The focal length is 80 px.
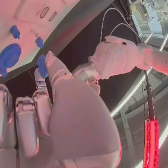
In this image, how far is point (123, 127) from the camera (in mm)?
2446

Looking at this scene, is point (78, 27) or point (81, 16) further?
point (78, 27)

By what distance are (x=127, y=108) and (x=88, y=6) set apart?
11.892 feet

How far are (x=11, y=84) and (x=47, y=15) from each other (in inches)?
30.30

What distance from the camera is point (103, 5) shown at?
0.41 m

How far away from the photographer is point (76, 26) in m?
0.43

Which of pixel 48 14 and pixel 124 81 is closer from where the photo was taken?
pixel 48 14

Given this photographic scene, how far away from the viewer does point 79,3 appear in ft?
0.72

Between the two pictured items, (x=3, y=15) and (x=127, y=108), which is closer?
(x=3, y=15)

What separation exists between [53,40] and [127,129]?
274.6 centimetres

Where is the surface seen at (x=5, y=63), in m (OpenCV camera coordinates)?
(-0.166, -0.040, 0.116)

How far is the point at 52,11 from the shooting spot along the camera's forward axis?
0.15m

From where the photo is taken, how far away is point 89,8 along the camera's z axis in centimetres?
32.6

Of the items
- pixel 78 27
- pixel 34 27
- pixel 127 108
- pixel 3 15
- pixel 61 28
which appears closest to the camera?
pixel 3 15

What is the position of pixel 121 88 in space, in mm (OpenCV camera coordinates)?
(605, 47, 1263)

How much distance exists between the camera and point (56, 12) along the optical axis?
16.2 cm

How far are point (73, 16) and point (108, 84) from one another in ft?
3.26

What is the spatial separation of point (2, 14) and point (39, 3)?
6.4cm

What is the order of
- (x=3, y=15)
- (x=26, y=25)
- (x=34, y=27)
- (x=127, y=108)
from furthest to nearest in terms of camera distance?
(x=127, y=108) > (x=34, y=27) > (x=26, y=25) > (x=3, y=15)

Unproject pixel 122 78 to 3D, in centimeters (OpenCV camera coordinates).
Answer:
(60.9, -6.9, 122.9)

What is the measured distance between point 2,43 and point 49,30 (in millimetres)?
160

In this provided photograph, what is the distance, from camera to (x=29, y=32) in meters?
0.15

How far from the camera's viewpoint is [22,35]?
0.13 m
